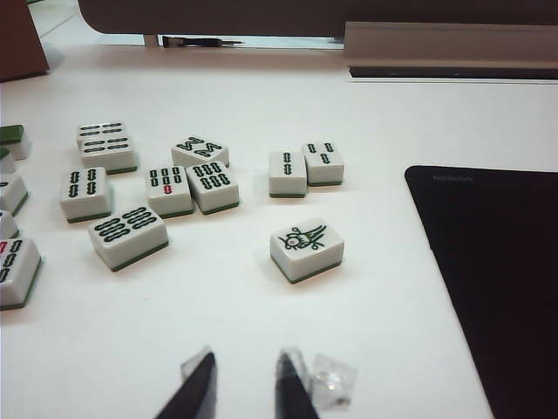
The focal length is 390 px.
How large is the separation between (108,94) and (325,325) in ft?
1.404

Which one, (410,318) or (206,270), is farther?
(206,270)

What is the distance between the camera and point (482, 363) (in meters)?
0.222

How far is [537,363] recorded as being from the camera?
0.730 feet

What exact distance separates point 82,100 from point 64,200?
0.821 ft

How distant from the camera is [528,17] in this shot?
657 mm

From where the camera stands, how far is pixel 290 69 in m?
0.606

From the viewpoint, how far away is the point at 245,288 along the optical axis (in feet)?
0.860

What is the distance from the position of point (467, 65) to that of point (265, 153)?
437mm

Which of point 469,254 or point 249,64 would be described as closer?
point 469,254

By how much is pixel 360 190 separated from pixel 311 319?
14.9 centimetres

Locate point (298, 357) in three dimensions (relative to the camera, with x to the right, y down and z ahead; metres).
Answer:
(0.007, 0.083, 0.224)

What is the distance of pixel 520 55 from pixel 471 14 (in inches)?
4.29

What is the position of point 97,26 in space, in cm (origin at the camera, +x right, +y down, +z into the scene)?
(-30.8, -29.9, 64.7)

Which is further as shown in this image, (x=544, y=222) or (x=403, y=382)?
(x=544, y=222)

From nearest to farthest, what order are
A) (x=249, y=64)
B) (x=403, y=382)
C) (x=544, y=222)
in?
(x=403, y=382)
(x=544, y=222)
(x=249, y=64)

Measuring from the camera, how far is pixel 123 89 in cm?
52.5

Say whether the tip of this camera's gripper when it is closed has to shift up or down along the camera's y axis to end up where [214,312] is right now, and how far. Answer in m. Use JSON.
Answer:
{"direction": "down", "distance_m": 0.025}

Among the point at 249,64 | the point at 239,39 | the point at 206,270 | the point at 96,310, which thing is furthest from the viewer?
the point at 239,39

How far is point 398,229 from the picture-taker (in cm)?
31.5

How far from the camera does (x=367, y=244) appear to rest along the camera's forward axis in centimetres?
30.0

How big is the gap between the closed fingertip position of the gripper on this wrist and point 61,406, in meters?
0.158

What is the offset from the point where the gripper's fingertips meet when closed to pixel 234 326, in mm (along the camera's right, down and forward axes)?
(-22, 32, 143)

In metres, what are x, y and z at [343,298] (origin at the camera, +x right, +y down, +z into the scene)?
(0.037, 0.057, 0.259)

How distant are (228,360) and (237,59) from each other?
20.71 inches

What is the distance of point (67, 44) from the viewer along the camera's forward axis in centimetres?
66.6

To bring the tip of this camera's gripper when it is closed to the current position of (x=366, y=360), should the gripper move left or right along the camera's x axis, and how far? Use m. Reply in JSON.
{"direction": "right", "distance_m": 0.054}
